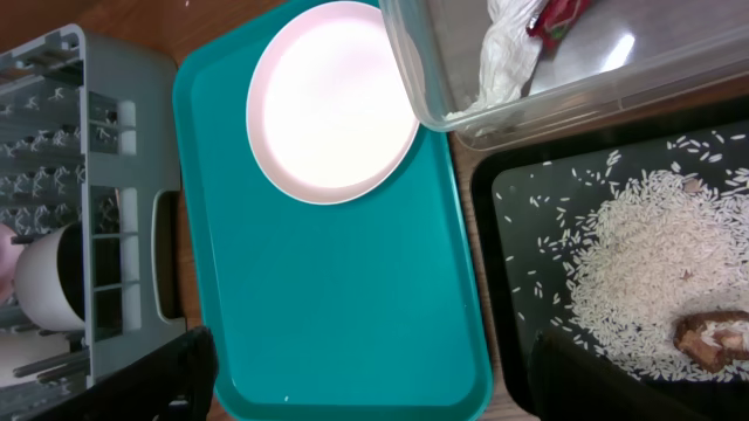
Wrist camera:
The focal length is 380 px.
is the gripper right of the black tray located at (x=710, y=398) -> no
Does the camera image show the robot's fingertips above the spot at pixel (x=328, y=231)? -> no
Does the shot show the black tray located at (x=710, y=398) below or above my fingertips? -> below
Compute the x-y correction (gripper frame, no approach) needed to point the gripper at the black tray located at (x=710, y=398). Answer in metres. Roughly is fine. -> 0.22 to the right / 0.14 down
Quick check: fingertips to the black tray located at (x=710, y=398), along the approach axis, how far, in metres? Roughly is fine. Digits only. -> 0.10
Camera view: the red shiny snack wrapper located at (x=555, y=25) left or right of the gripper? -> right
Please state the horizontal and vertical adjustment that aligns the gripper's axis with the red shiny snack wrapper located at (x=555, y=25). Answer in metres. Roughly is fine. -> 0.13 to the right / 0.08 up
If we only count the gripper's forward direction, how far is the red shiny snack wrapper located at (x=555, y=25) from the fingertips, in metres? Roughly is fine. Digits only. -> 0.22
